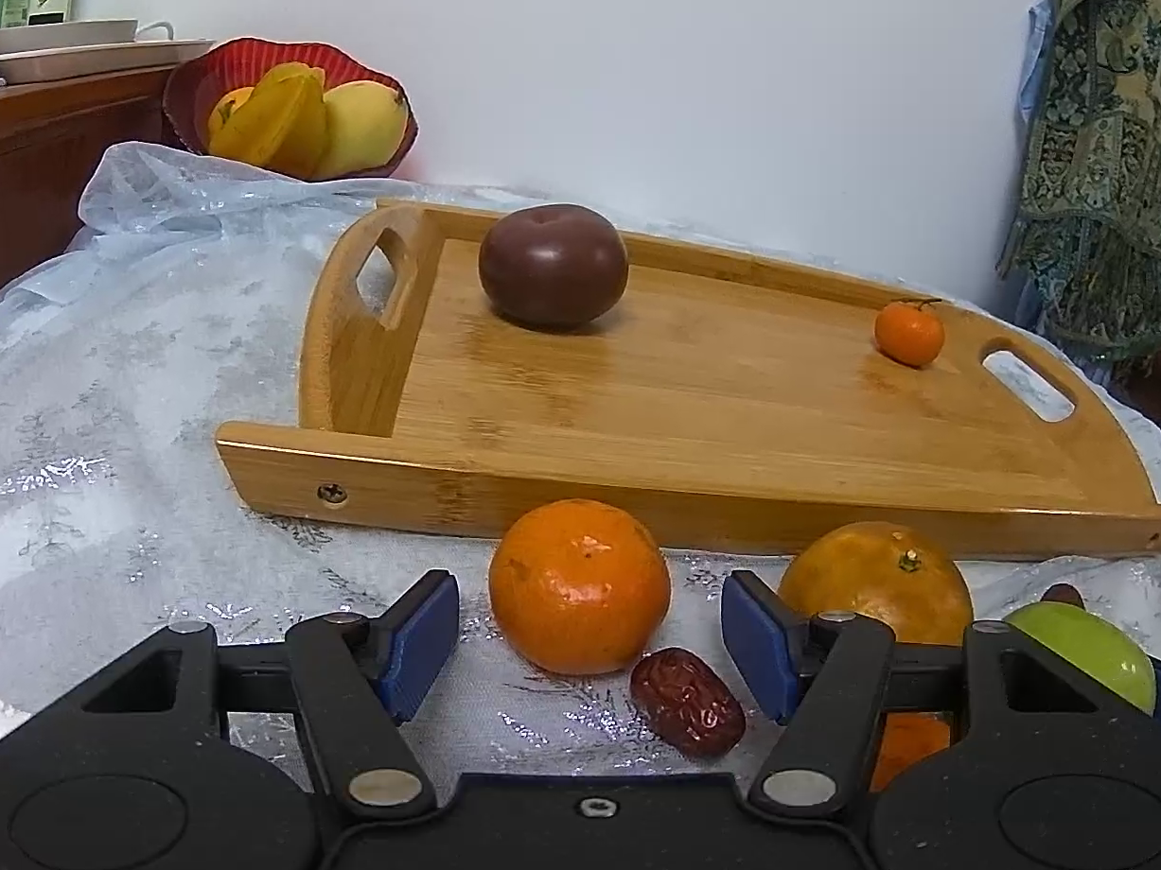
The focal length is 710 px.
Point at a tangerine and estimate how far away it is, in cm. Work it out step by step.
Position in the image: (581, 586)
Endpoints: (503, 538), (651, 634)
Size in pixels = √((651 − 503)² + (634 − 538)²) = 176 px
Real size ≈ 3.9 cm
Depth = focal length × real size ÷ size in pixels = 710 × 3.9 ÷ 176 = 15.7 cm
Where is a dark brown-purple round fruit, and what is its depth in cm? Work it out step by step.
Position in the image: (550, 262)
Endpoints: (479, 267), (628, 267)
Size in pixels = 628 − 479 = 149 px
Real size ≈ 6.5 cm
Depth = focal length × real size ÷ size in pixels = 710 × 6.5 ÷ 149 = 31.0 cm
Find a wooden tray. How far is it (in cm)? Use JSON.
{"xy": [733, 403], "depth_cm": 28.3}
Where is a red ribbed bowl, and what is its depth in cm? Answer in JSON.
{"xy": [234, 66], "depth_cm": 51.6}
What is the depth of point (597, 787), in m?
0.062
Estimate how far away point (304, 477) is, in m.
0.173
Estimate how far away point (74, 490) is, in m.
0.172
